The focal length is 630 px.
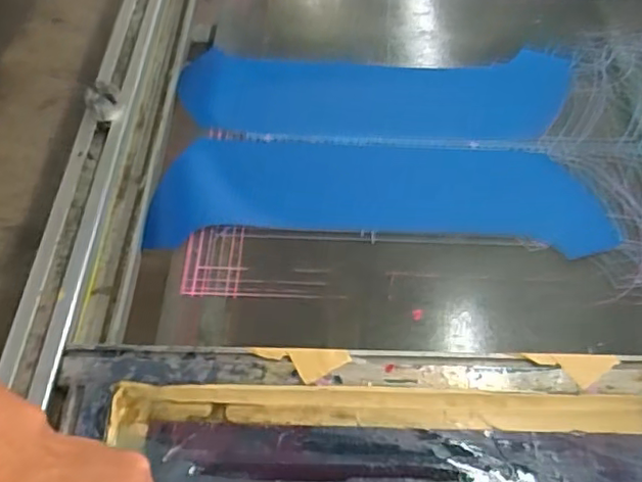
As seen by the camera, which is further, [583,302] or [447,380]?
[583,302]

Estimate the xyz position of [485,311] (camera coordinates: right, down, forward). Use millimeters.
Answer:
(158, 68, 603)

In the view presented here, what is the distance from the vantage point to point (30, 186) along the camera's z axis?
1605 millimetres

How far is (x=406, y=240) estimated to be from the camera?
655mm

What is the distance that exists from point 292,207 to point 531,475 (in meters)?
0.344

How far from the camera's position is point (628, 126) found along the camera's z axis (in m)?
0.745

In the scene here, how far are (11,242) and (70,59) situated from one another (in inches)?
25.53

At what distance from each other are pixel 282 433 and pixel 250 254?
186 millimetres

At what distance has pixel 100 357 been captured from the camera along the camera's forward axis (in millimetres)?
546

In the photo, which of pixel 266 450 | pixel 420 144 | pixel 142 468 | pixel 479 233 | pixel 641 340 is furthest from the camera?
pixel 420 144

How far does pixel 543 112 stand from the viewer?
75.1cm

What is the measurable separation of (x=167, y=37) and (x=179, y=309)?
0.405 meters

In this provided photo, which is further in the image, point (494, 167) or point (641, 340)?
point (494, 167)

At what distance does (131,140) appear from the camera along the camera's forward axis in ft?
2.339

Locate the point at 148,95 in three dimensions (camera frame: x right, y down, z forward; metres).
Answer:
(-0.208, -0.176, 0.756)

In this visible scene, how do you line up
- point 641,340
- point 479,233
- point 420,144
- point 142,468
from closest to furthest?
point 142,468
point 641,340
point 479,233
point 420,144

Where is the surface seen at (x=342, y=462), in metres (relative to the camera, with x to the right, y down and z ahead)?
(0.018, 0.184, 0.521)

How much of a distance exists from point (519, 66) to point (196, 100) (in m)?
0.410

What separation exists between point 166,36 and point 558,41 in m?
0.519

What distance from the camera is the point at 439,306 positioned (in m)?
0.605

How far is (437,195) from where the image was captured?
2.227 ft

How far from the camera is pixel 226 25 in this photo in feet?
3.025
